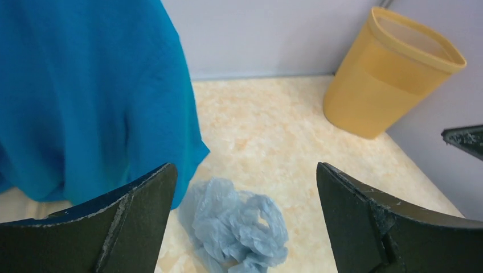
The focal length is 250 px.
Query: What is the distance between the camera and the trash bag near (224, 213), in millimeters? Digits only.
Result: 398
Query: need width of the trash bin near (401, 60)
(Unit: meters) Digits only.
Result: 0.231
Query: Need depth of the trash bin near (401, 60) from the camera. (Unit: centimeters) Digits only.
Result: 57.9
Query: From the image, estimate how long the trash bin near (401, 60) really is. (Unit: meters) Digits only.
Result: 0.366
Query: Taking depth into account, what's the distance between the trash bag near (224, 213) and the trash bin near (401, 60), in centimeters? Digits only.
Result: 54.0
